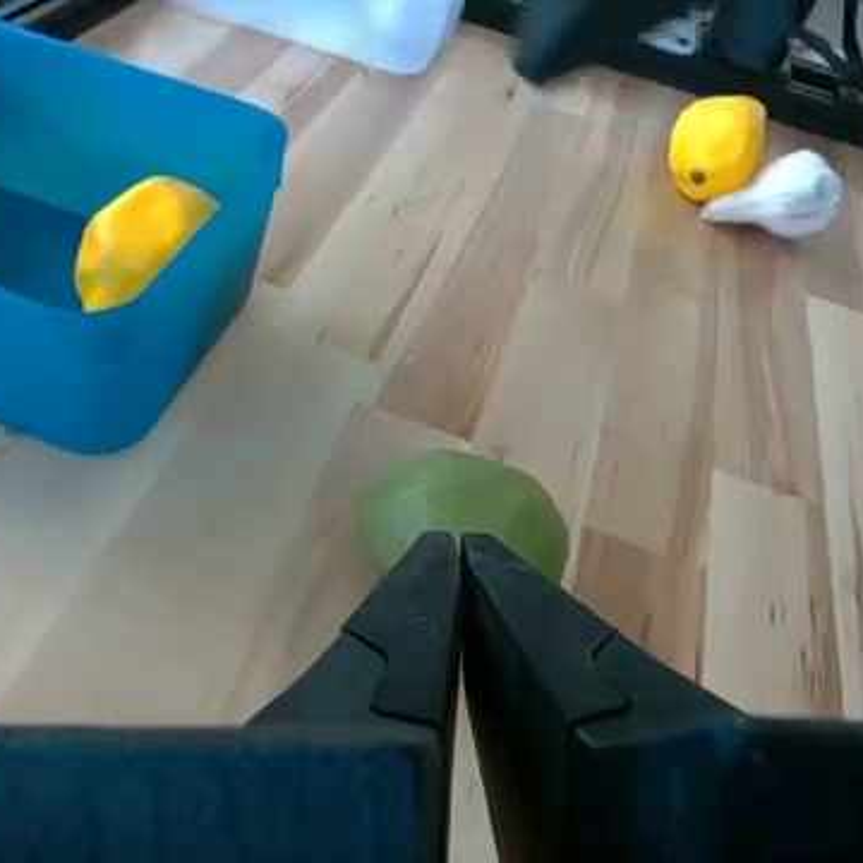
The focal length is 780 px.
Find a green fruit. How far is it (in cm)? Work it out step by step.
Location: (454, 492)
Edges: (360, 508), (561, 519)
Size in pixels = √((561 − 360)² + (519 − 508)²) = 201 px
True size ≈ 5.6 cm
Distance from the camera = focal length × true size ÷ size in pixels = 780 × 5.6 ÷ 201 = 21.7 cm
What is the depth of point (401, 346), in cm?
30.5
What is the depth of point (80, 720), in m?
0.194
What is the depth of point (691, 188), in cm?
41.4
